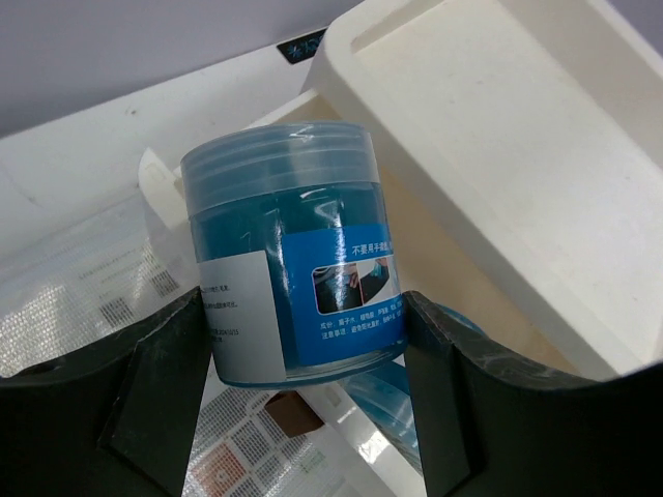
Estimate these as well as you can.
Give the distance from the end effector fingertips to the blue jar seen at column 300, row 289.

about 43 mm

